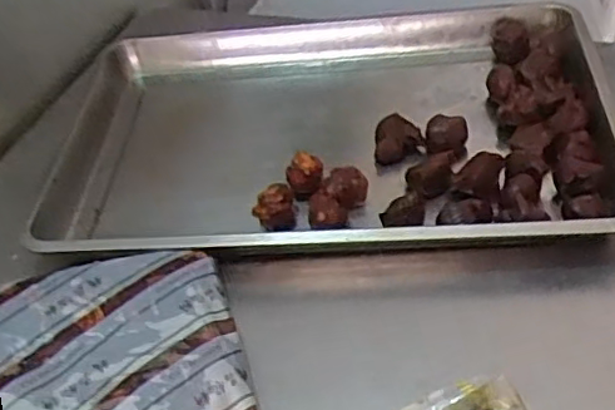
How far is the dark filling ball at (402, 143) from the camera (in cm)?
78.1
